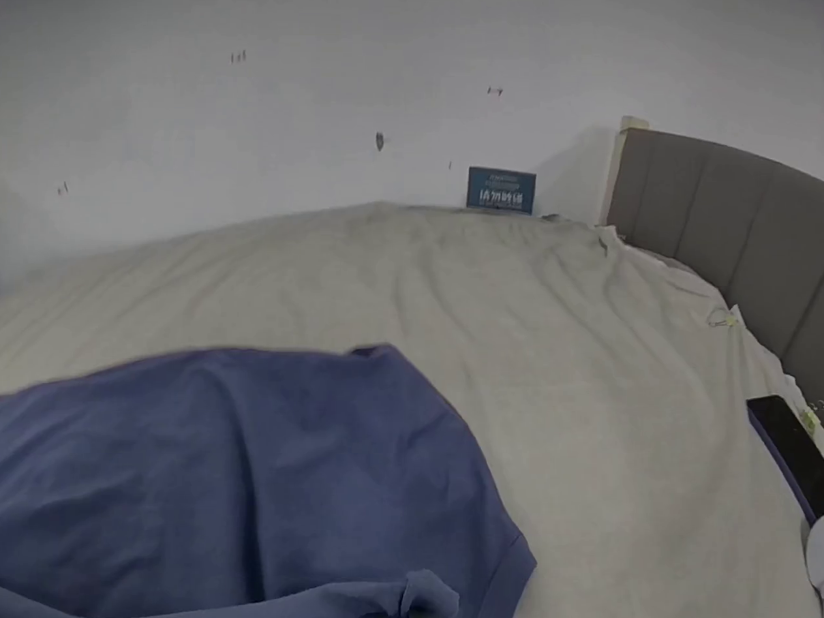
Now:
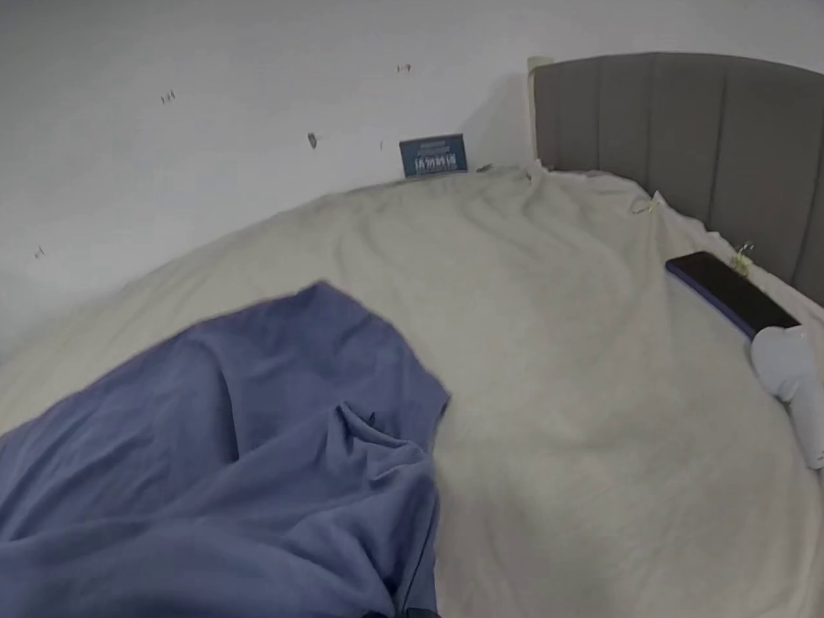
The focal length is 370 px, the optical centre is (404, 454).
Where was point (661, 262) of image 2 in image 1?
[743, 404]
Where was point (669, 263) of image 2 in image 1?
[747, 405]
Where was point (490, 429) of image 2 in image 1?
[571, 617]
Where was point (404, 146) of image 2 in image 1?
[474, 172]
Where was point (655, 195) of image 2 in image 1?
[733, 309]
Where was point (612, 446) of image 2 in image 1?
out of view
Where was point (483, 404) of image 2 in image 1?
[567, 580]
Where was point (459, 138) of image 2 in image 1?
[532, 179]
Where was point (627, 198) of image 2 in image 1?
[707, 305]
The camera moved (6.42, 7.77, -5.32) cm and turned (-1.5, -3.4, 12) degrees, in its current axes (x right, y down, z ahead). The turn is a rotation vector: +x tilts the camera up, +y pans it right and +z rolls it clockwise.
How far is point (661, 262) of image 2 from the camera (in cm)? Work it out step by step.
In image 1: (743, 404)
Lens distortion: too large to triangulate
Estimated depth ≈ 31.2 cm
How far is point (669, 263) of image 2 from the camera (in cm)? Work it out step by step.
In image 1: (747, 405)
Lens distortion: too large to triangulate
Estimated depth ≈ 30.5 cm
